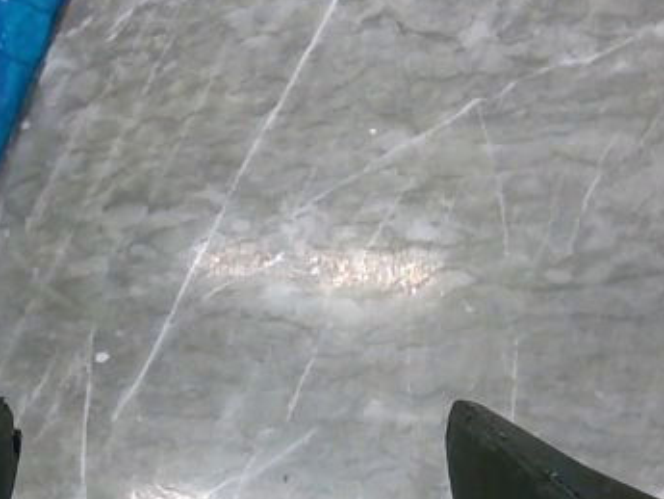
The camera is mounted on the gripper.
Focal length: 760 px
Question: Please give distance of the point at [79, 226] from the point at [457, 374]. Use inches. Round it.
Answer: The distance is about 8 inches.

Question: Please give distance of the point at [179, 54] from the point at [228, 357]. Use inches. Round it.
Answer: The distance is about 6 inches.

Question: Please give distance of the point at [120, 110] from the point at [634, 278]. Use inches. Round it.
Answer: The distance is about 10 inches.

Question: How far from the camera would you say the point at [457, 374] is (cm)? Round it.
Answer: About 31 centimeters.

